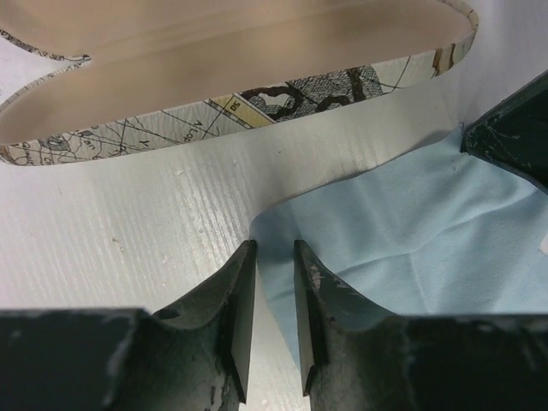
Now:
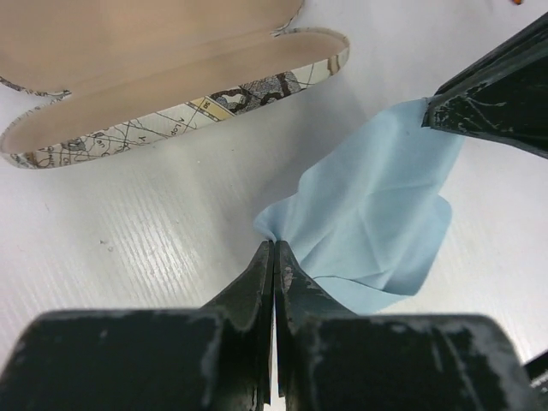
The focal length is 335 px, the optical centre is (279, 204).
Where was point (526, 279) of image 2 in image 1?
out of view
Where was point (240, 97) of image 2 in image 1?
[286, 98]
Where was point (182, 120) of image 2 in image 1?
[200, 123]
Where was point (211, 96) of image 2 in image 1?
[243, 94]
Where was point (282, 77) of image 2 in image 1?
[355, 74]
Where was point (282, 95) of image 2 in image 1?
[351, 100]
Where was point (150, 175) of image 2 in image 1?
[175, 170]
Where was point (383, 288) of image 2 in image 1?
hidden
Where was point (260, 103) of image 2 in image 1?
[316, 109]
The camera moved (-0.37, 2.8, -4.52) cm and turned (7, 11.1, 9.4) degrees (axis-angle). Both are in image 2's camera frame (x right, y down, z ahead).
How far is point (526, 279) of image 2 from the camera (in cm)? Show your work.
In image 1: out of view, so can't triangulate
Estimated depth ≈ 22.2 cm
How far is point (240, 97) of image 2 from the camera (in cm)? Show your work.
In image 1: (286, 98)
Lens distortion: small
With the camera's turn undone = (286, 98) rotated by (-7, -11.1, -9.4) degrees = (207, 145)
Shift in y = 145 − 97 = 48 px
Pixels from centre = 145 − 204 = -59 px
Depth = (focal length × move down − pixels from centre × move ahead) ÷ shift = (335 × 2.8 − (-59) × (-4.52)) ÷ 48 = (938 − 266.68) ÷ 48 = 671.32 ÷ 48 = 14.0 cm
